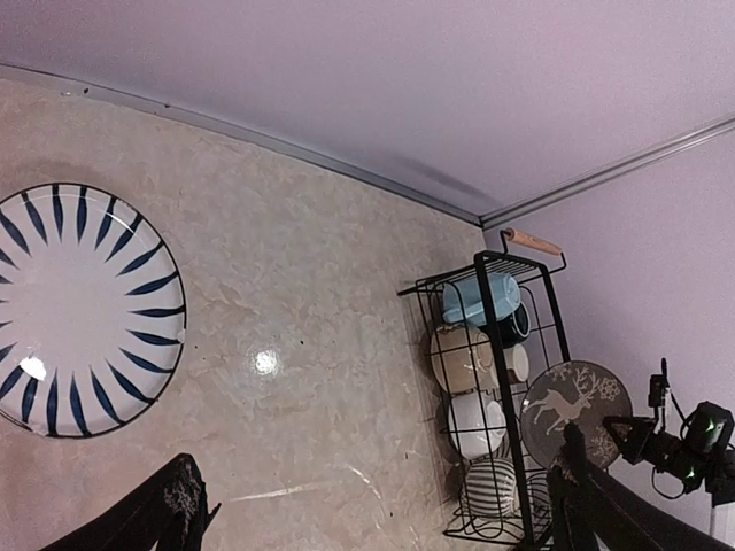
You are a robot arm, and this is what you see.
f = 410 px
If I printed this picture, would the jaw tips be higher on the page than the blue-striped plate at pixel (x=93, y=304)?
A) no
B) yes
A
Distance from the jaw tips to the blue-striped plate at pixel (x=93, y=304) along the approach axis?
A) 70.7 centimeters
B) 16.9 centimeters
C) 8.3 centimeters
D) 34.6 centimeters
B
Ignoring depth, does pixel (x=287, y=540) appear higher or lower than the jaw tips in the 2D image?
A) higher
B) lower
B
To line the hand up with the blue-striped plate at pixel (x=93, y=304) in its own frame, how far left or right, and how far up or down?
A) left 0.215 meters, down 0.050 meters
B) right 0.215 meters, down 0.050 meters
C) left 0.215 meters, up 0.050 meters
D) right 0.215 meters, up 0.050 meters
A
